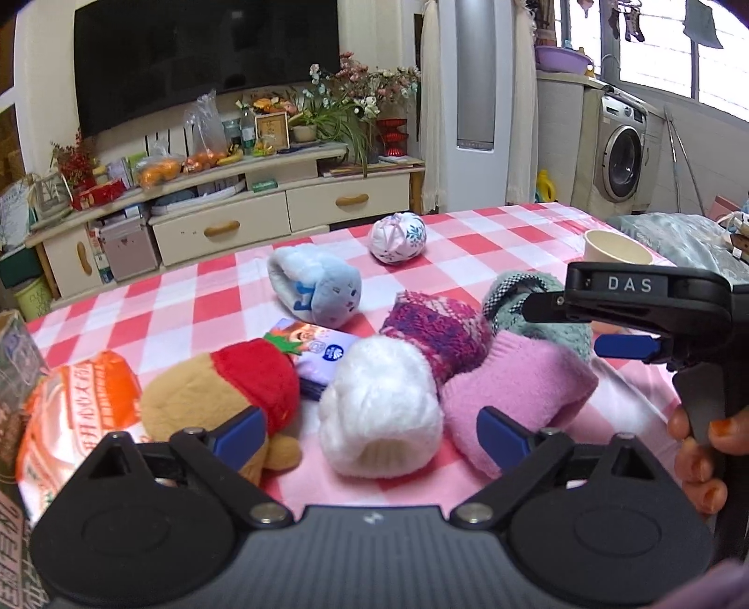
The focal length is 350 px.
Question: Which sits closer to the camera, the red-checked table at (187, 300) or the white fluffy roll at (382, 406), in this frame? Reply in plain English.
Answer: Out of the red-checked table at (187, 300) and the white fluffy roll at (382, 406), closest to the camera is the white fluffy roll.

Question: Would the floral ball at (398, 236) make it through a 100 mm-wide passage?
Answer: yes

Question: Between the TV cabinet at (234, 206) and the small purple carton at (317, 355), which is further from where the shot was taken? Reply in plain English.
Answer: Between the TV cabinet at (234, 206) and the small purple carton at (317, 355), the one that lies farther from the camera is the TV cabinet.

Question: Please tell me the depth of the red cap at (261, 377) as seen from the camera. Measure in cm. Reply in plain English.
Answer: From the viewpoint of this photo, the red cap at (261, 377) is 17.3 cm away.

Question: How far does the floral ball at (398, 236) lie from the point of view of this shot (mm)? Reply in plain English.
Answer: The floral ball at (398, 236) lies at roughly 352 mm from the camera.

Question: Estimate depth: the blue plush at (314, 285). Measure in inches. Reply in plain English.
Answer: The camera sees the blue plush at (314, 285) at a depth of 10.3 in.

